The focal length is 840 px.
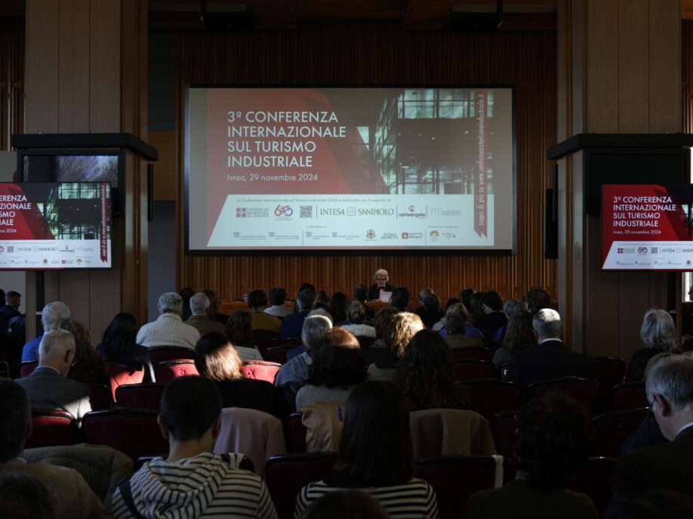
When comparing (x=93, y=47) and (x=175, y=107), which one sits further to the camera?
(x=175, y=107)

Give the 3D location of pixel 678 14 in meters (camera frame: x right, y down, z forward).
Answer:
(3.05, -2.26, 7.73)

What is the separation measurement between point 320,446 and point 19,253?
15.9 ft

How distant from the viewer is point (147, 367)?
558cm

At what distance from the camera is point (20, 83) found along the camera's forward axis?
14.2 meters

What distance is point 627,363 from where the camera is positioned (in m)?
7.62

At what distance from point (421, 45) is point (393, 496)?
12984mm

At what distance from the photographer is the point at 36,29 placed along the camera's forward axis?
7889 mm

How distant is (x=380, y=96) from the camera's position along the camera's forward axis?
45.2ft

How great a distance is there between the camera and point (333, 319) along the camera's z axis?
28.3 feet

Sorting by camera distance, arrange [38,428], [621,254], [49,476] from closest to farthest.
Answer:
[49,476] → [38,428] → [621,254]

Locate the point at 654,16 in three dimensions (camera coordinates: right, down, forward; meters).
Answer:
(2.83, -2.23, 7.72)

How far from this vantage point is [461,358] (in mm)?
5777

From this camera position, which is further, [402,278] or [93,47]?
[402,278]

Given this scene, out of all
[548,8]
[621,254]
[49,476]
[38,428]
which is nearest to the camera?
[49,476]

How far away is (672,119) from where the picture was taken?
7.68m

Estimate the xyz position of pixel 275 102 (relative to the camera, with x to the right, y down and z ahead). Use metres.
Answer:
(-1.13, -2.52, 13.52)

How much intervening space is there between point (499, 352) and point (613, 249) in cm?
231

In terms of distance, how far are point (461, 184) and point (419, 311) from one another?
17.3 feet

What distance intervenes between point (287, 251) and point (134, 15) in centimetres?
574

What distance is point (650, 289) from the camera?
7635 millimetres

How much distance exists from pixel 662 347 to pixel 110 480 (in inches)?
138

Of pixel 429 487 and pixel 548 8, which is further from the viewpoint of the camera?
pixel 548 8
